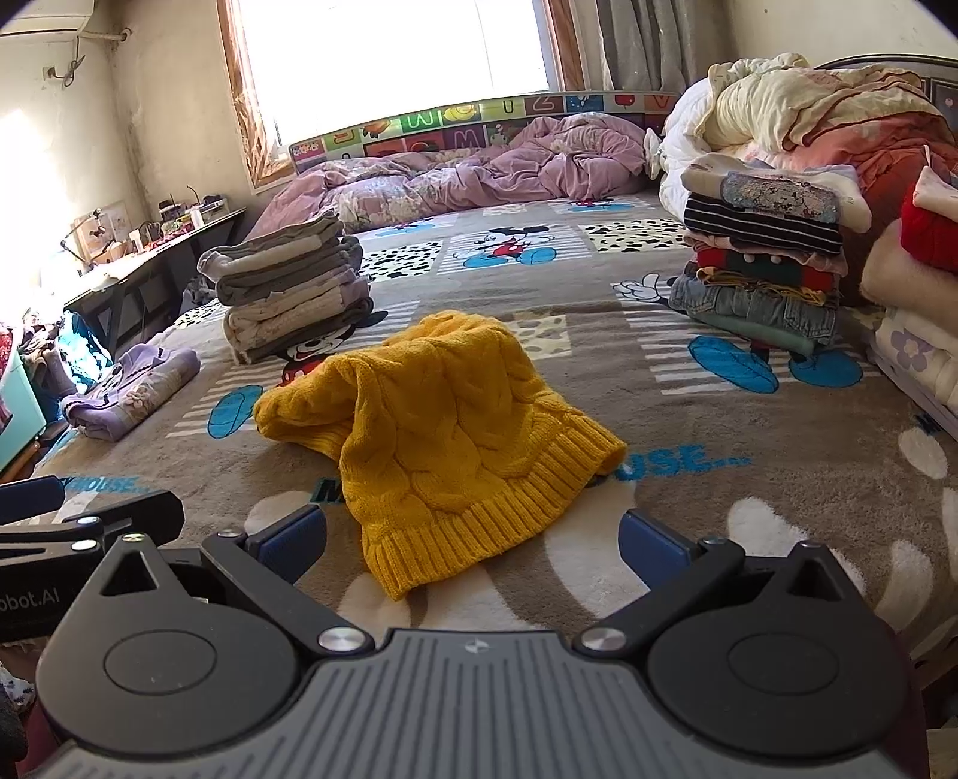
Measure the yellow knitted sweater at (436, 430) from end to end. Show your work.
True span ≈ 18.3 cm
Endpoints: (371, 348), (523, 540)
Span in the image = sqrt((523 - 371)^2 + (540 - 348)^2) = 245 px
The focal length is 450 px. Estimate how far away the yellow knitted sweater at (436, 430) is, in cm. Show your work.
Depth = focal length * true span / span in the image = 450 * 18.3 / 245 = 33.6 cm
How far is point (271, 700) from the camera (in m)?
0.041
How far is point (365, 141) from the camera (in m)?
1.636
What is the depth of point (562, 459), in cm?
32.2
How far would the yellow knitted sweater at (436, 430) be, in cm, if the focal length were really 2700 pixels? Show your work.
Depth = focal length * true span / span in the image = 2700 * 18.3 / 245 = 201.7 cm
